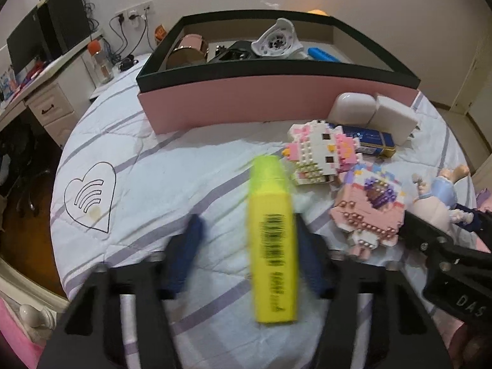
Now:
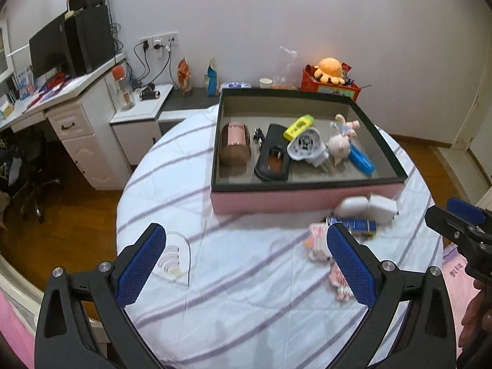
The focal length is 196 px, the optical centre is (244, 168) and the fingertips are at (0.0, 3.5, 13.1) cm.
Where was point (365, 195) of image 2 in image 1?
[369, 94]
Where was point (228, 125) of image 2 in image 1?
[182, 38]
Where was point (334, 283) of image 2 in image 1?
[341, 227]
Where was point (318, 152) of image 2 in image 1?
[293, 49]
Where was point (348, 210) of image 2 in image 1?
[348, 111]
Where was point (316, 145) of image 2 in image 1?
[290, 43]
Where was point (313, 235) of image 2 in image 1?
[295, 140]
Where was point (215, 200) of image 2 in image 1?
[148, 104]
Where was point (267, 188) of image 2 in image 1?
[216, 72]
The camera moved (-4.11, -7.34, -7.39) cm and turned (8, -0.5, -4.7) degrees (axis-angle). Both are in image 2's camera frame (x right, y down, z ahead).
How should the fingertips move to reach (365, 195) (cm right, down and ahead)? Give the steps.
In image 1: (369, 94)
Lens distortion: too large to triangulate
Depth: about 22.6 cm
Right of the camera: about 16.3 cm
Down from the camera: about 3.6 cm
From the fingertips = (right, down, depth) - fingertips = (16.3, 3.6, 22.6) - (0.0, 3.5, 13.1) = (16.3, 0.1, 9.5) cm
Is that point where the fingertips would close? no
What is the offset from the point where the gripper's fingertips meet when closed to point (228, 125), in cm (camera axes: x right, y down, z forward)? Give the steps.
In image 1: (182, 38)
Lens distortion: too large to triangulate
Depth: about 29.4 cm
Right of the camera = (x - centre x) * depth / focal length = (228 - 244) * 29.4 / 196 = -2.4 cm
Down from the camera = (y - centre y) * depth / focal length = (125 - 168) * 29.4 / 196 = -6.5 cm
From the fingertips = (right, down, depth) - fingertips = (-2.4, -6.5, 29.4) - (0.0, 3.5, 13.1) = (-2.4, -10.0, 16.3) cm
Is that point where the fingertips would close? no
